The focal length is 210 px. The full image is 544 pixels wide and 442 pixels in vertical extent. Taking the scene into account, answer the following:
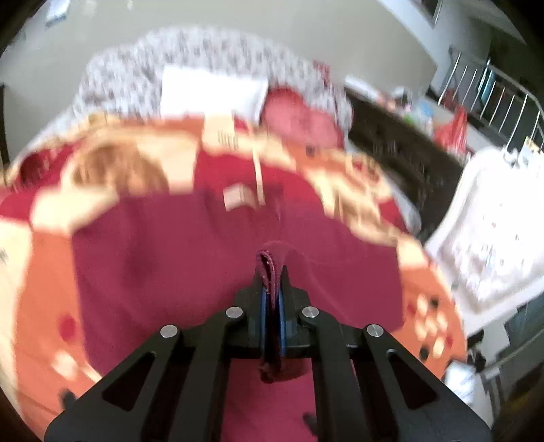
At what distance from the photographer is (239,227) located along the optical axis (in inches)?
10.11

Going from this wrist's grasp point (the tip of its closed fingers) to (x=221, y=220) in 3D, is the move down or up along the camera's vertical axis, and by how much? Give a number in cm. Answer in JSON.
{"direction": "up", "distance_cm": 3.7}

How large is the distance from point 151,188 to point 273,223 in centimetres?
21.8

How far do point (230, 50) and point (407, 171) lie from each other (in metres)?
1.04

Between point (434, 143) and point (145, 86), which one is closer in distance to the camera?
point (145, 86)

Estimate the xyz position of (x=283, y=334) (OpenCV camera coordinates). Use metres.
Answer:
(0.006, 0.043, 0.073)

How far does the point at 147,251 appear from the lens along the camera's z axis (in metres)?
0.20

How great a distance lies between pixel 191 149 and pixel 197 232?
0.758 feet

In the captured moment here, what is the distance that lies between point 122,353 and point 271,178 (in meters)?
0.40

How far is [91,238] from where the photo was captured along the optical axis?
0.524ft

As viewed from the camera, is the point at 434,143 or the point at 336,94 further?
the point at 336,94

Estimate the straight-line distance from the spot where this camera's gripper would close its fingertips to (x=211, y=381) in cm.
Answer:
8.5

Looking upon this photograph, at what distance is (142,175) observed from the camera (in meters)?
0.30

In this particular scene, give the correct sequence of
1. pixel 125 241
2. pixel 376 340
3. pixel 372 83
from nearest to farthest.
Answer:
1. pixel 376 340
2. pixel 125 241
3. pixel 372 83

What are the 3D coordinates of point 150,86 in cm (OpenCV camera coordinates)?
(-45.2, -51.6, 57.3)

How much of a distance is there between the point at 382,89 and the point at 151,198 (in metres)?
1.87

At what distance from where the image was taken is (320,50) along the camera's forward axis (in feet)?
3.15

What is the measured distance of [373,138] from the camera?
1089 millimetres

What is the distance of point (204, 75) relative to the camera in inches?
24.47

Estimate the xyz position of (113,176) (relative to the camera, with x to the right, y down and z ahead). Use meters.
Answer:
(-0.256, -0.076, 0.268)

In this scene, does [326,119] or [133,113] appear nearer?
[133,113]

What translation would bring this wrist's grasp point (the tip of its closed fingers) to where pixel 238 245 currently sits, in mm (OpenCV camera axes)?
(-35, -8, 111)

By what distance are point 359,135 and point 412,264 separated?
3.436ft

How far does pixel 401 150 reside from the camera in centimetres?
93.4

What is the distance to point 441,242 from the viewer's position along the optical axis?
51.0 centimetres

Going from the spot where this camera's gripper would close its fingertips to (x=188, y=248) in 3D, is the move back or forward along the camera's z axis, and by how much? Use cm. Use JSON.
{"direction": "forward", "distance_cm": 9.0}

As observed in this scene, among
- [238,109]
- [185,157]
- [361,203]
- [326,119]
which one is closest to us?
[185,157]
